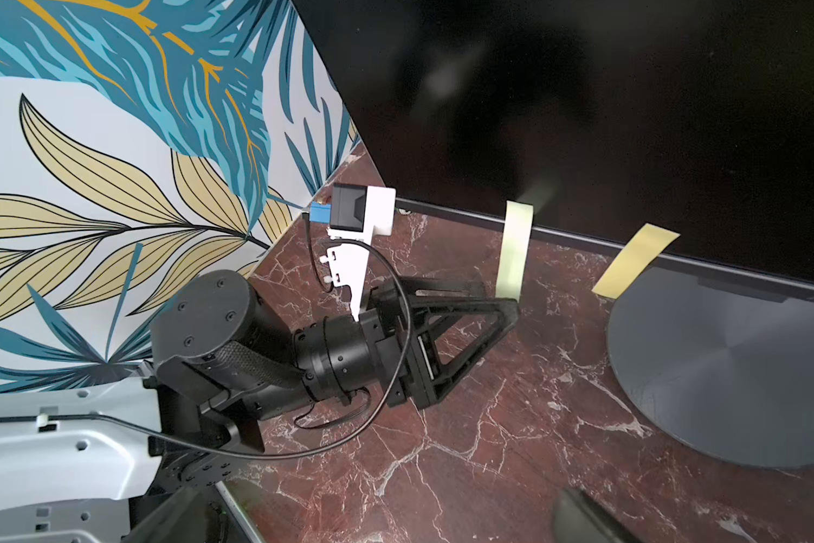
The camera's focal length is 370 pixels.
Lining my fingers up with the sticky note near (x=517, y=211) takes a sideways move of 10.4 cm to the right.
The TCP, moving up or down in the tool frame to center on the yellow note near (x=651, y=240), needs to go 1.2 cm up.
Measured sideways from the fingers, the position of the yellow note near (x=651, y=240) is 17.8 cm to the right.
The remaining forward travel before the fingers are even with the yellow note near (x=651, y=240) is 16.8 cm.
